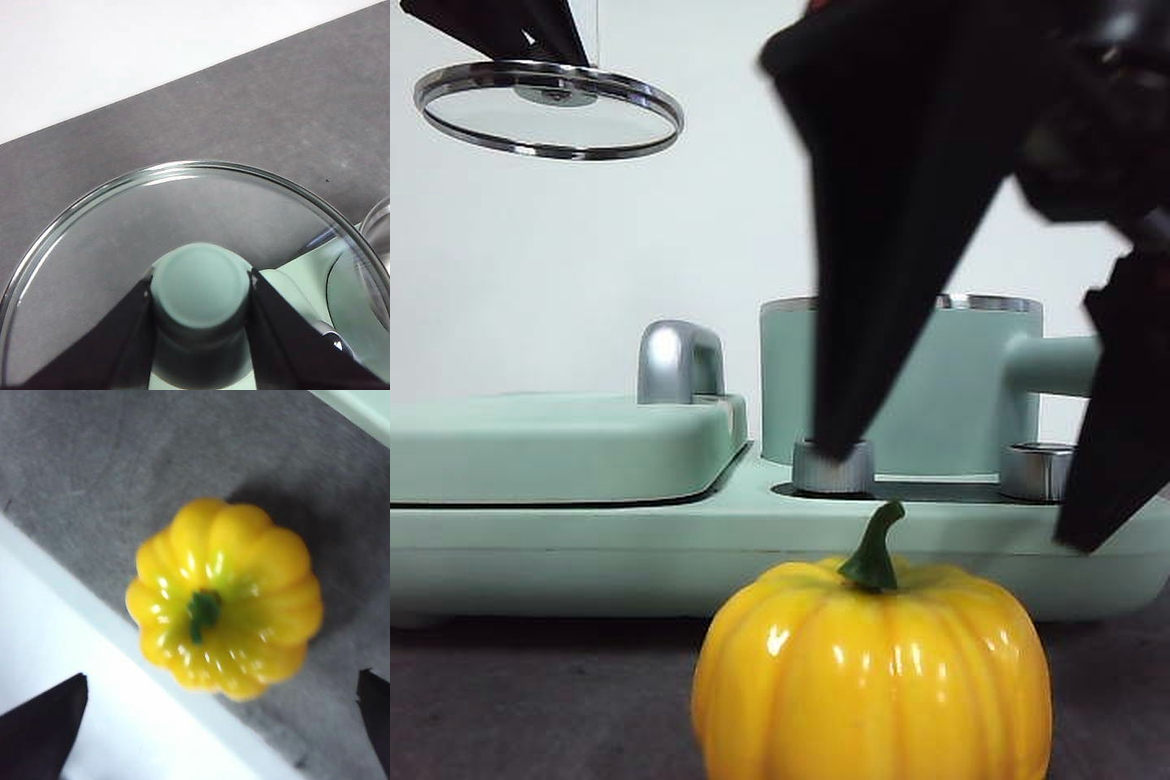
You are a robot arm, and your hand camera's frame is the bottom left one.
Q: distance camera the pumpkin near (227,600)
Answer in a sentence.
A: The pumpkin near (227,600) is at a depth of 13.9 centimeters.
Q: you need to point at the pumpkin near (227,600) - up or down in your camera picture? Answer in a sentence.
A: To face the pumpkin near (227,600) head-on, the arm should shift in its camera frame up.
